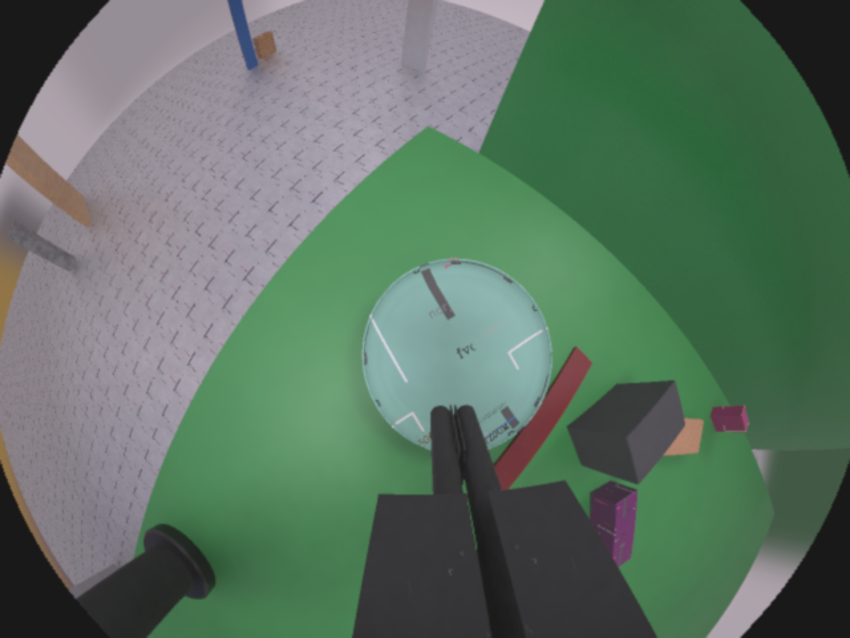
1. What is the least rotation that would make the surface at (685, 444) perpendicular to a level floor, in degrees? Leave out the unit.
90
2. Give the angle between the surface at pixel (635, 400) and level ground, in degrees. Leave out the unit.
90
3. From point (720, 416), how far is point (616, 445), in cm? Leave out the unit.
30.9
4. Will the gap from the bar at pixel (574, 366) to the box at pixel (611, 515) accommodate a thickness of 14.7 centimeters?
No.
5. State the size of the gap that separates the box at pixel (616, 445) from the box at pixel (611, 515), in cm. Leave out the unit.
3.6
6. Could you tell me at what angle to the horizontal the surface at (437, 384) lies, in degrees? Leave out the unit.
0
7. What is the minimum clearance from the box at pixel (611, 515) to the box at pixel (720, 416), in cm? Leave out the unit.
24.3
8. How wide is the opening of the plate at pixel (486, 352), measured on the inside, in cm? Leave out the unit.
14.7
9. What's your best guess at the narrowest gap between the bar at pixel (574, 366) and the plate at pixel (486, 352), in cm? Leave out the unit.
0.7
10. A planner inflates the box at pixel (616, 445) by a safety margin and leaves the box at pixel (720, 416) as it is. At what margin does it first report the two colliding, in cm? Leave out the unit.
22.3
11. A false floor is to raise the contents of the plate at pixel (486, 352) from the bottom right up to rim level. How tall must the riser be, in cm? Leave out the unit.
1.0
